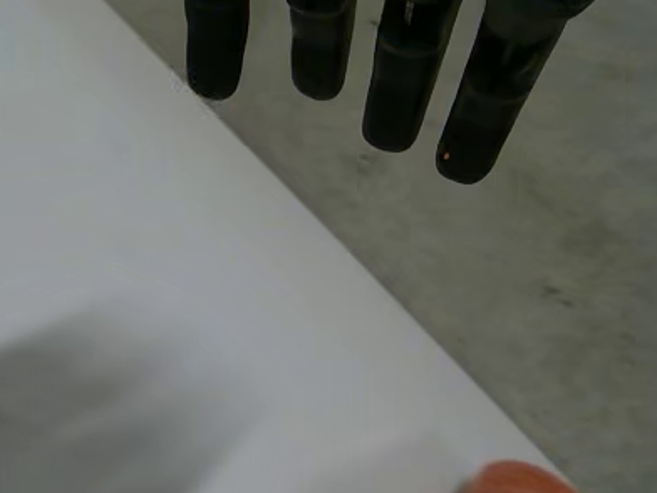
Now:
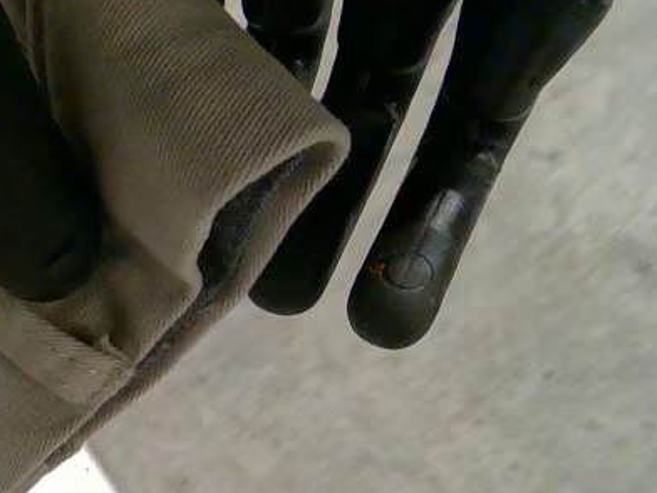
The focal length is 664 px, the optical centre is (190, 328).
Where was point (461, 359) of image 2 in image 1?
out of view
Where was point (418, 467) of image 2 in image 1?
out of view
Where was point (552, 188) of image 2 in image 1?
out of view
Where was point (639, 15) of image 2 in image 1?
out of view
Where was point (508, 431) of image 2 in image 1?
out of view
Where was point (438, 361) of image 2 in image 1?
out of view
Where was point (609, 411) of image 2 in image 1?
out of view
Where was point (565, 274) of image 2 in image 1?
out of view
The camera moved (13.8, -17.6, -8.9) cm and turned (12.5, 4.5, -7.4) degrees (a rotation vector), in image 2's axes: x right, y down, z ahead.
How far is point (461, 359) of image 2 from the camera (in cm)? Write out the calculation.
Same point in image 1: out of view, so can't triangulate
Depth ~ 63.6 cm
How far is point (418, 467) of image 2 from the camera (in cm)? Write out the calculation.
Same point in image 1: out of view, so can't triangulate
Depth ~ 65.2 cm
